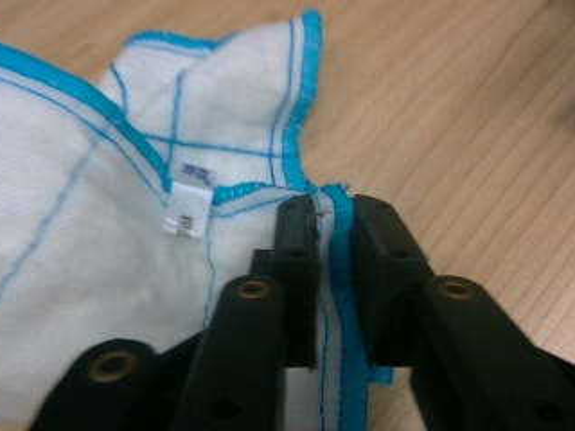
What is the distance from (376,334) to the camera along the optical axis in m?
0.079

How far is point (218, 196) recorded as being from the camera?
5.48 inches

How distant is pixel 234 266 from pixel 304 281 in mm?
53

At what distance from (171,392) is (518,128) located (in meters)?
0.152

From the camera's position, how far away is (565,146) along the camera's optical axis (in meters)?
0.143

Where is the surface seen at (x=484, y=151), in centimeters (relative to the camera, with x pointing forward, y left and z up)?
(14.6, -7.5, 2.4)

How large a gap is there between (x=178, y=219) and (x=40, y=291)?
46 mm

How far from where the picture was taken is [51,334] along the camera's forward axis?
0.325 ft

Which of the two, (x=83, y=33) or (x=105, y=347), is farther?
(x=83, y=33)

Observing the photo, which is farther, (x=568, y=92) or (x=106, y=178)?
(x=568, y=92)

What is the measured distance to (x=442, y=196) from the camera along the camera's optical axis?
14.0 cm

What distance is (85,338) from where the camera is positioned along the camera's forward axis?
0.101 metres

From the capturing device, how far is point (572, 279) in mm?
122

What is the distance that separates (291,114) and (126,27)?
0.383 feet

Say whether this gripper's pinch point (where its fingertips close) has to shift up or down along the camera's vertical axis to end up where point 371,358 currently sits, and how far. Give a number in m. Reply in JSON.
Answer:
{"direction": "down", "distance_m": 0.023}

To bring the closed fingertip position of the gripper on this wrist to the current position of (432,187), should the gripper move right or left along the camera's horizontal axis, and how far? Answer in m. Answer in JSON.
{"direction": "right", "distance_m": 0.041}

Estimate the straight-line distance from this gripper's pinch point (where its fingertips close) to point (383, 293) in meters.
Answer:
0.039

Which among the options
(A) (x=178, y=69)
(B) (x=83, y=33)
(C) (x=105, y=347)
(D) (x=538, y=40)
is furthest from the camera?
(B) (x=83, y=33)

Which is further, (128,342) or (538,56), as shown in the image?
(538,56)

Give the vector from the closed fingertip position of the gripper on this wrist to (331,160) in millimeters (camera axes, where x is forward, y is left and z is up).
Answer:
(39, -5, 29)

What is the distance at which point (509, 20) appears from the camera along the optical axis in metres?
0.174

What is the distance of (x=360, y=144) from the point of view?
154 millimetres

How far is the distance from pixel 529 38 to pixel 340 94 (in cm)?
8.8

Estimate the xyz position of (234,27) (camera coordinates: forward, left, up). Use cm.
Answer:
(19.3, 2.6, 9.3)

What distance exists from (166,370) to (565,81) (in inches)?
7.13

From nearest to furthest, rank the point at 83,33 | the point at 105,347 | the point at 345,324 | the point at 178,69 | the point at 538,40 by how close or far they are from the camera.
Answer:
1. the point at 105,347
2. the point at 345,324
3. the point at 178,69
4. the point at 538,40
5. the point at 83,33

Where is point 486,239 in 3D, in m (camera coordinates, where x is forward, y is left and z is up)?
(0.131, -0.068, -0.008)
